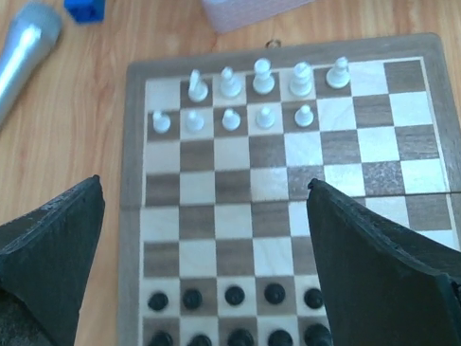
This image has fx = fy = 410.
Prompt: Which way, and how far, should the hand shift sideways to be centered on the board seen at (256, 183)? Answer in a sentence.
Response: It comes to 4 cm to the right.

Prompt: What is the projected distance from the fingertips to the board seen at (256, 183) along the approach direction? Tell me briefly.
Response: About 11 cm, forward only.

